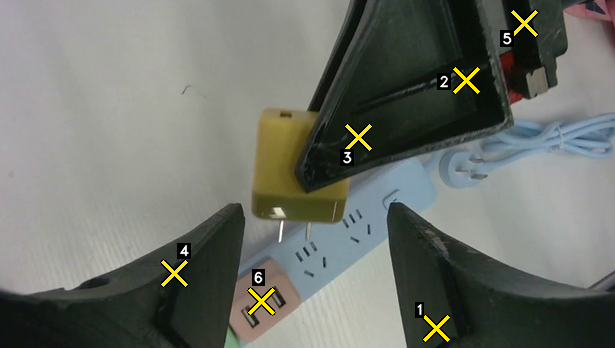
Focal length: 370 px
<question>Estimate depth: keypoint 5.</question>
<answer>Around 11.3 cm.</answer>
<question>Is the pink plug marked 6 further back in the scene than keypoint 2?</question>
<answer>yes</answer>
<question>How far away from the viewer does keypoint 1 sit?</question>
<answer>The depth is 8.8 cm.</answer>
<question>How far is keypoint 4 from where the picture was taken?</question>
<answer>Somewhere near 8.2 cm.</answer>
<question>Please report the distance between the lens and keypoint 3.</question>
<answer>Keypoint 3 sits about 13.8 cm away.</answer>
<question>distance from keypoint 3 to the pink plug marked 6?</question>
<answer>Straight line: 11.8 cm.</answer>
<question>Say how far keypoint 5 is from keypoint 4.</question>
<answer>Approximately 12.5 cm.</answer>
